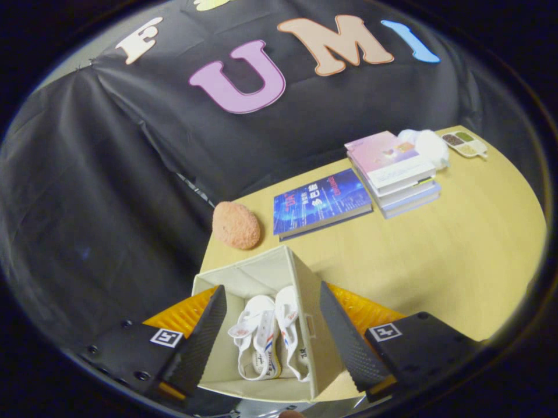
(1) I'd like to know the width of the orange fuzzy ball at column 236, row 225. Give it in inches. Reply in plain English.
Solution: Maybe 6.1 inches.
(2) From the camera, how far is the blue book at column 321, row 203? Give it in inches. Reply in plain English.
Solution: It's about 19.4 inches away.
